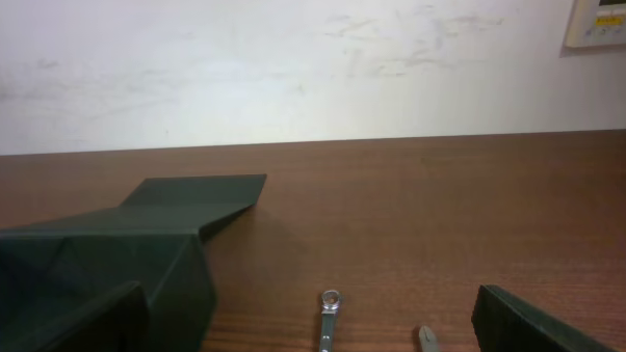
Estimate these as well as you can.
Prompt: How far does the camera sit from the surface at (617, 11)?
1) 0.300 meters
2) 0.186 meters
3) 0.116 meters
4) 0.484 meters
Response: 4)

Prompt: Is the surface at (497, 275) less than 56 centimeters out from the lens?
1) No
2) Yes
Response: 2)

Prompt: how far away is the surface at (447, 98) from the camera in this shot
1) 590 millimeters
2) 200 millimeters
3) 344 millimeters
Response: 1)

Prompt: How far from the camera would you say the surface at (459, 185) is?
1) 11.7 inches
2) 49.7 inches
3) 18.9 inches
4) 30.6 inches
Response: 3)

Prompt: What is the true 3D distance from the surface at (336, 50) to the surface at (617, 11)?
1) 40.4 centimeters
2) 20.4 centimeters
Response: 1)

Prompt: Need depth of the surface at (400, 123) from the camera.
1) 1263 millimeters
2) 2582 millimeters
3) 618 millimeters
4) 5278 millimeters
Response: 3)

